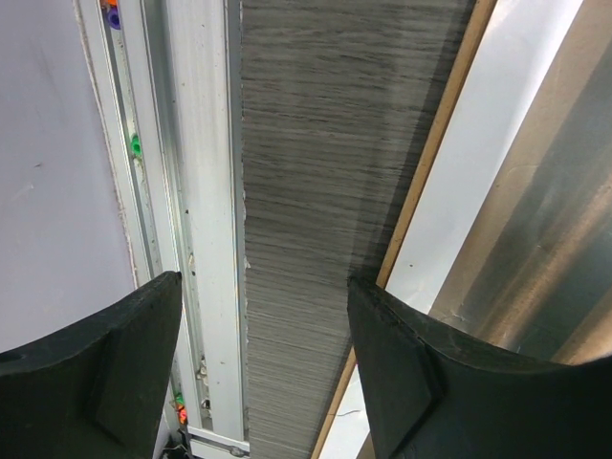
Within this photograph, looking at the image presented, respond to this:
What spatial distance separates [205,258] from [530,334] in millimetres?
130

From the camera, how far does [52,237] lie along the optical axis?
0.589 feet

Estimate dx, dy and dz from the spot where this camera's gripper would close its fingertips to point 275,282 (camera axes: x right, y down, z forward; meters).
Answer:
(0.003, 0.002, 0.013)

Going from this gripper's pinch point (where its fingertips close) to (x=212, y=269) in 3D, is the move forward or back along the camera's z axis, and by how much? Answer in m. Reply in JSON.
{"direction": "forward", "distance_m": 0.041}

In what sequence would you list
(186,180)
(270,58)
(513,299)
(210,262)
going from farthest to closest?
1. (210,262)
2. (186,180)
3. (513,299)
4. (270,58)

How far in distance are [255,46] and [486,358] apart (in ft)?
0.32

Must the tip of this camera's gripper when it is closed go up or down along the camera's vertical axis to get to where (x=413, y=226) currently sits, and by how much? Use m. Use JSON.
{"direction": "up", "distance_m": 0.020}

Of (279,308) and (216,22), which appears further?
(279,308)

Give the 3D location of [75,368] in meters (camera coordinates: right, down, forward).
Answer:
(-0.039, 0.023, 0.065)

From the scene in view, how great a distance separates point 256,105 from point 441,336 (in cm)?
8.2

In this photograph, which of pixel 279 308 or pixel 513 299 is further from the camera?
pixel 279 308

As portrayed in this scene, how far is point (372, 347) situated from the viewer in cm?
11.7

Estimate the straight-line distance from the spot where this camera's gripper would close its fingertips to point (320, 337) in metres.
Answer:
0.04

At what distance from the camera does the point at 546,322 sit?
138mm

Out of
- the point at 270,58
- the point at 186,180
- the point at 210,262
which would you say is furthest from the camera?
the point at 210,262

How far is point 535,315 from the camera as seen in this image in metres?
0.14

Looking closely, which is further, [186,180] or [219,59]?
[186,180]

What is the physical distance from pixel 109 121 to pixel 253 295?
0.11m

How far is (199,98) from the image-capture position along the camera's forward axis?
0.14 m

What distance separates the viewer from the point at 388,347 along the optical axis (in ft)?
0.34

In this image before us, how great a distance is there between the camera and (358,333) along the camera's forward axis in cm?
13.6

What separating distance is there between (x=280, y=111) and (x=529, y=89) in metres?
0.07

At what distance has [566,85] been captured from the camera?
0.334 ft

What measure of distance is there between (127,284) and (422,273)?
0.603 ft

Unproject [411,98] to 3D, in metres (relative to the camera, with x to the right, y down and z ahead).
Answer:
(0.028, -0.035, 0.114)

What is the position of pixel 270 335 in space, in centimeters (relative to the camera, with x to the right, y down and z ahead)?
(-1.6, 4.6, 17.9)

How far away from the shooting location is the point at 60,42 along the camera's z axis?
16.2 centimetres
